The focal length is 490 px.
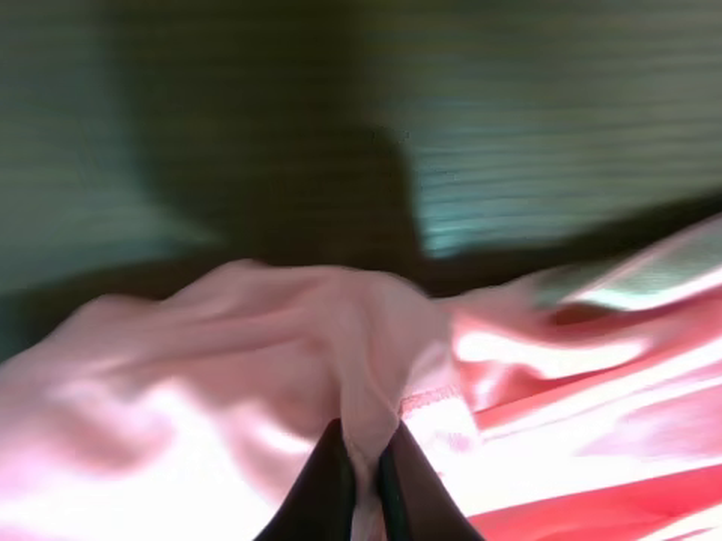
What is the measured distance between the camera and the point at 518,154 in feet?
0.319

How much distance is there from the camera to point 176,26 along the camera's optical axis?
0.271ft

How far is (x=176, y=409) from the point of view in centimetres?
10.0

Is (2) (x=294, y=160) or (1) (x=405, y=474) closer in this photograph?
(1) (x=405, y=474)

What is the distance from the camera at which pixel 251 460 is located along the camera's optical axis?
0.101 m

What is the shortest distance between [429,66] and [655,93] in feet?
0.148

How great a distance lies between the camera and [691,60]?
91mm

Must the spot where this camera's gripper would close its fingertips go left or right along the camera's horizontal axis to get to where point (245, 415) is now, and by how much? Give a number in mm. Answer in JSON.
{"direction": "left", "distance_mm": 24}

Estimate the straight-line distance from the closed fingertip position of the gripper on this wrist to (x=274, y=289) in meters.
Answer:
0.036

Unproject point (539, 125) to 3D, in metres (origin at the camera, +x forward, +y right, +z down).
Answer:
(0.095, 0.035, -0.028)

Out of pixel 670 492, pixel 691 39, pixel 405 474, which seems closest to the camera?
pixel 405 474

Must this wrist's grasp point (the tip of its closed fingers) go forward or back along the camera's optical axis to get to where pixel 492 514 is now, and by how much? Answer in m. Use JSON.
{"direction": "forward", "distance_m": 0.019}

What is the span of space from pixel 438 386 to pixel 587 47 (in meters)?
0.069

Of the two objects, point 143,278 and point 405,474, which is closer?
point 405,474

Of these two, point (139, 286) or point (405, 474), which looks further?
point (139, 286)

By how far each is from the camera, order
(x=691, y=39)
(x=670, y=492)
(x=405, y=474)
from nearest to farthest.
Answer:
(x=405, y=474), (x=691, y=39), (x=670, y=492)

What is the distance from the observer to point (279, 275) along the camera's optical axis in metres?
0.103

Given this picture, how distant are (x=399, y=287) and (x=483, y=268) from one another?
20mm

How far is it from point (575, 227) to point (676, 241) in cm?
2.0

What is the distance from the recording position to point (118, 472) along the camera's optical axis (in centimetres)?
10.4

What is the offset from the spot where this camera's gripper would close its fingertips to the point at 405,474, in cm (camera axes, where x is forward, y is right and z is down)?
(-2.6, 0.6, -0.5)

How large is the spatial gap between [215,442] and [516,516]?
2.83 inches

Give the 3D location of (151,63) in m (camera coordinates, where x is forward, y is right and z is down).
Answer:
(0.085, -0.037, -0.036)

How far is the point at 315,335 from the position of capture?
3.98 inches

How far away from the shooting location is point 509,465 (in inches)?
4.16

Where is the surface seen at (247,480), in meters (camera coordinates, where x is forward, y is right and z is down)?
(0.102, -0.024, 0.044)

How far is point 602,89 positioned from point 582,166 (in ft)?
0.049
